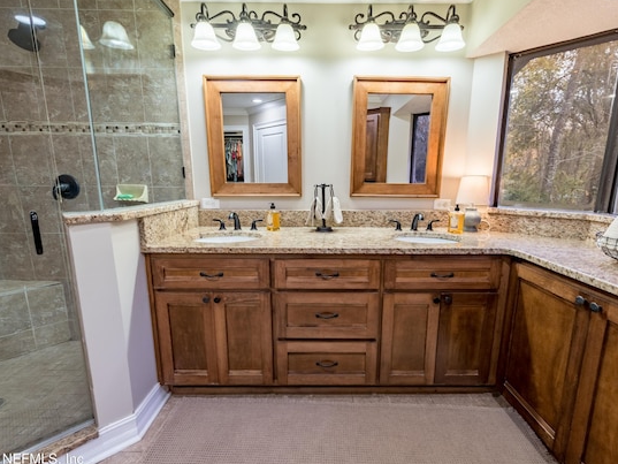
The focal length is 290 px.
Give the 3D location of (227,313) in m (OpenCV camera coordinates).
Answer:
(-0.44, 0.44, 1.57)

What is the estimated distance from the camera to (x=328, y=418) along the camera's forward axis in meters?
1.50

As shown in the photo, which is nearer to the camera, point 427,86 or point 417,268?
point 417,268

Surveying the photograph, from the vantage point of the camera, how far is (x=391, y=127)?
6.56 ft

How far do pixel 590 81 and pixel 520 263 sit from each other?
1.25m

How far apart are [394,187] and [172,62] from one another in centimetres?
173

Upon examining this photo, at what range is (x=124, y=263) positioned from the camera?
54.8 inches

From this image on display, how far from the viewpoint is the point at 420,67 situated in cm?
193

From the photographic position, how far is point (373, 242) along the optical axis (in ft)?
5.25

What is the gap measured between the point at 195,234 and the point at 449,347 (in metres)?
1.68

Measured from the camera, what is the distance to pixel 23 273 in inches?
83.7

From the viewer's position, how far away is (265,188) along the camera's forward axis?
210cm

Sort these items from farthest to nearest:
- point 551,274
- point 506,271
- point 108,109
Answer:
point 108,109, point 506,271, point 551,274

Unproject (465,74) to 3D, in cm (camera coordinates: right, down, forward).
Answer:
(109, -109, 194)

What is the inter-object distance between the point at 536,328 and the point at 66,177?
2.86m

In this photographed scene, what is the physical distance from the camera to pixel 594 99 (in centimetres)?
164

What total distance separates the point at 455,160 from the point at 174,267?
195 centimetres

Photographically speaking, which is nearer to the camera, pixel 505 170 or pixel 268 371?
pixel 268 371

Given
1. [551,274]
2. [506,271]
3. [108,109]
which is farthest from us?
[108,109]

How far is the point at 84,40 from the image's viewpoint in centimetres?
177

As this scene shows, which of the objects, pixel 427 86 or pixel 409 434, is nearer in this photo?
pixel 409 434

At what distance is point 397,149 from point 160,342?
6.27ft

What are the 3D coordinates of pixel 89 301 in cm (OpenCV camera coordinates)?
(-95, 30, 130)
